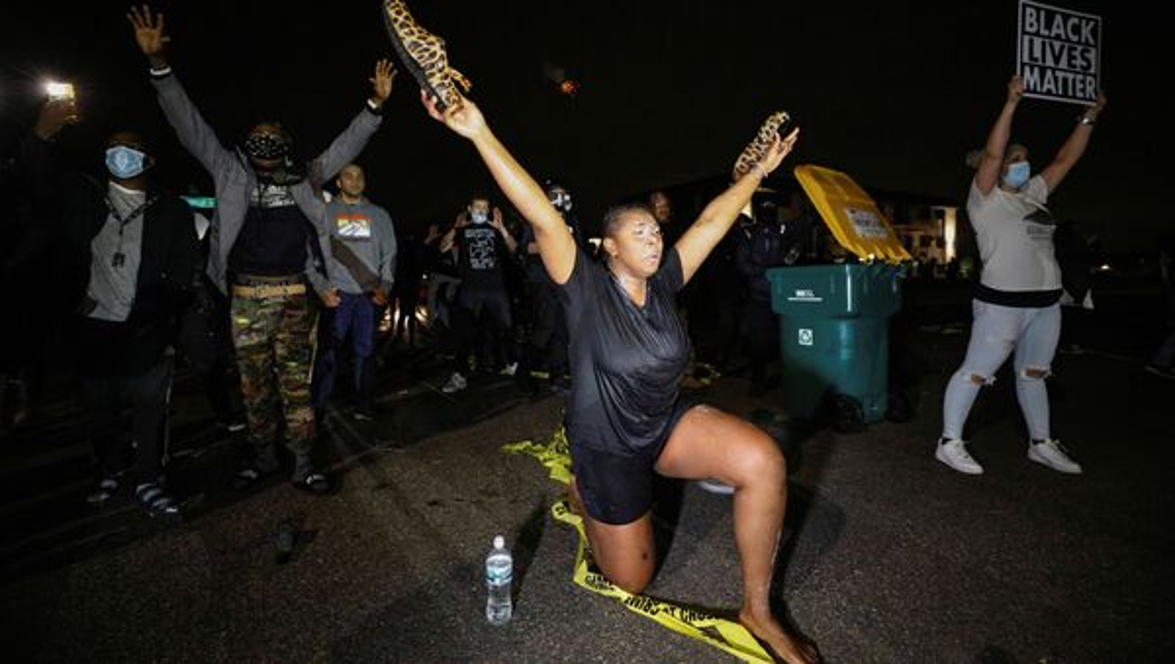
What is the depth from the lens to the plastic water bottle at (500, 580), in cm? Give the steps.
Edge pixels: (499, 535), (499, 625)
Physical size across the line of sight ≈ 37.7 cm
Apparent size = 625 - 535 = 90 px
Focal length ≈ 550 px
Distance from the camera = focal length * physical size / apparent size = 550 * 37.7 / 90 = 230.4 cm
